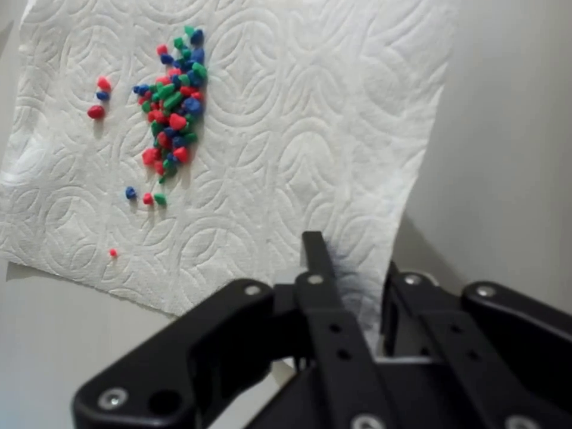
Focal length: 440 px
Q: For my depth test, please say which of the spot at pixel x=304, y=30 and the spot at pixel x=540, y=207 is the farther object.
A: spot at pixel x=304, y=30
Q: Depth-wise, which is further back, the spot at pixel x=432, y=135 or the spot at pixel x=466, y=358?
A: spot at pixel x=432, y=135
Q: Now find how far the spot at pixel x=432, y=135 is from the spot at pixel x=73, y=386. Measure in inches. Roughly is fine. Number only.
A: 10
